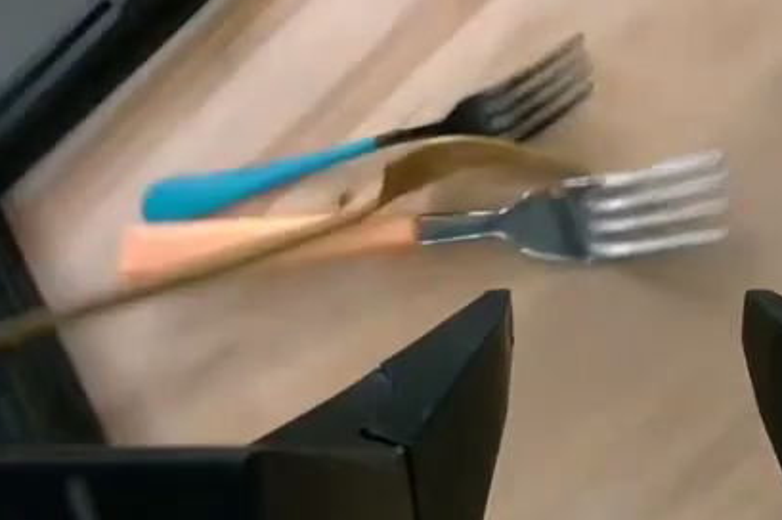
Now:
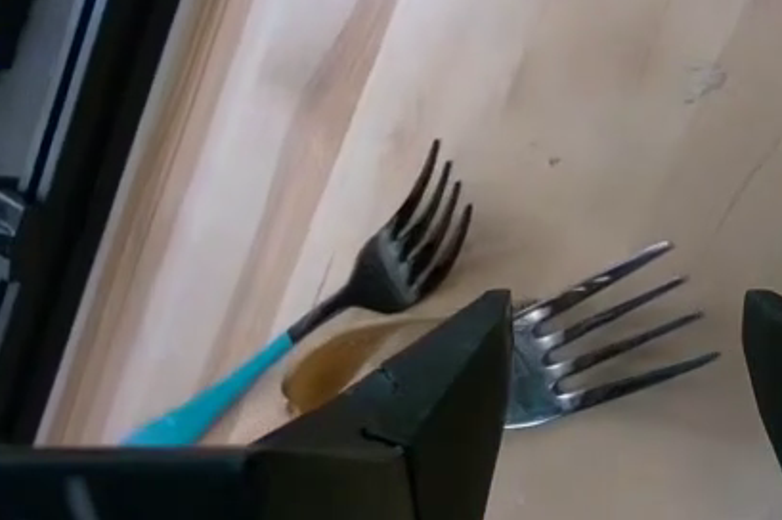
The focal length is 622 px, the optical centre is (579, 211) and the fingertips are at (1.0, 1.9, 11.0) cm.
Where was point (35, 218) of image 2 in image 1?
out of view
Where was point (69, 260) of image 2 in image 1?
[175, 10]
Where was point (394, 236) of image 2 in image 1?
[500, 95]
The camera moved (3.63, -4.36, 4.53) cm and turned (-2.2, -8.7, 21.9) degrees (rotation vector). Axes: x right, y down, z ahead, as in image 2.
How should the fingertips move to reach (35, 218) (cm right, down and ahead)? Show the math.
Match in image 1: out of view, so can't triangulate
Depth ≈ 20.4 cm
Right of the camera ≈ -18.1 cm
Down from the camera ≈ 0.2 cm
From the fingertips = (right, down, depth) - fingertips = (-18.1, 0.2, 20.4) - (1.0, 1.9, 11.0) = (-19.1, -1.7, 9.4) cm
Between the fingers? no
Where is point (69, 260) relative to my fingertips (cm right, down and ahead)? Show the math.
Match in image 1: (175, 10)
Lens distortion: small
Corrected for the turn = (175, 10) rotated by (2.2, 8.7, -21.9) degrees = (249, 139)
Shift in x = 249 - 69 = 180 px
Pixels from centre = 249 - 579 = -330 px
Depth = (focal length * move right - pixels from centre * move ahead) / shift = (622 * 3.63 - (-330) * 4.53) / 180 = (2257.86 - (-1494.9)) / 180 = 3752.76 / 180 = 20.8 cm
Right of the camera ≈ -17.3 cm
Down from the camera ≈ 1.7 cm
From the fingertips = (right, down, depth) - fingertips = (-17.3, 1.7, 20.8) - (1.0, 1.9, 11.0) = (-18.3, -0.2, 9.8) cm
Between the fingers? no
